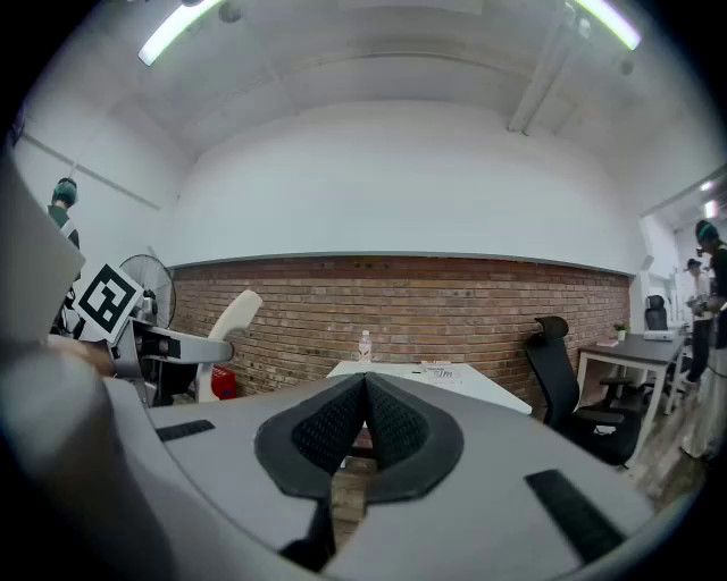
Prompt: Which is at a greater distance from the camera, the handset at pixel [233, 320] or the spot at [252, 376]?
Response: The spot at [252, 376] is more distant.

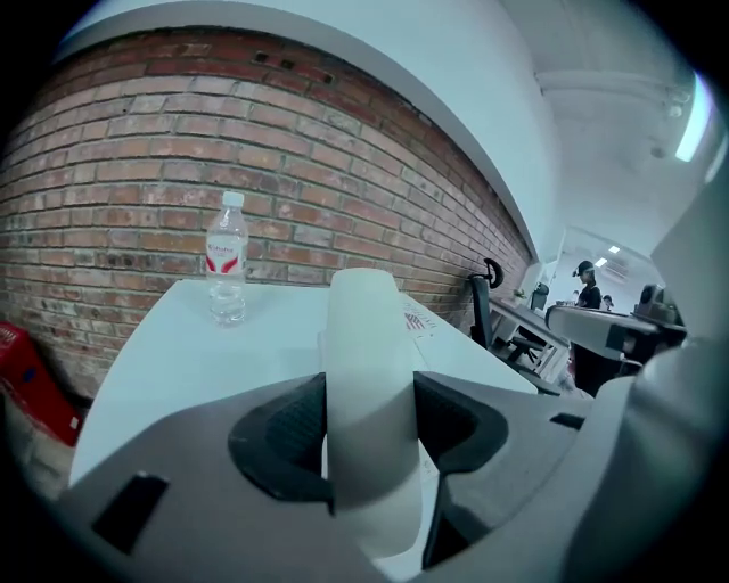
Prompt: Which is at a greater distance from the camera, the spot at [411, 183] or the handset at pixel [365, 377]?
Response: The spot at [411, 183] is more distant.

